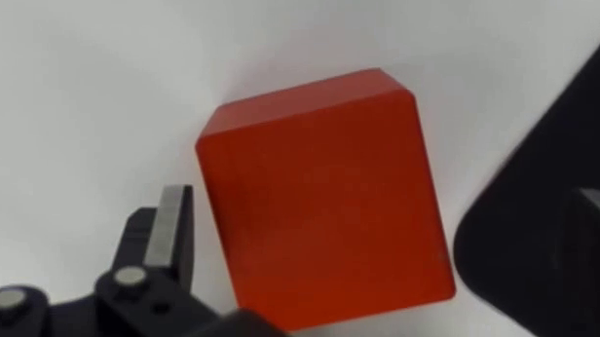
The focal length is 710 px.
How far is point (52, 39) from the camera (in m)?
0.220
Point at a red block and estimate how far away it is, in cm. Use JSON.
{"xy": [314, 161], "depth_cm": 16.7}
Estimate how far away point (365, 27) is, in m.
0.211
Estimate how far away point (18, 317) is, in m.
0.107
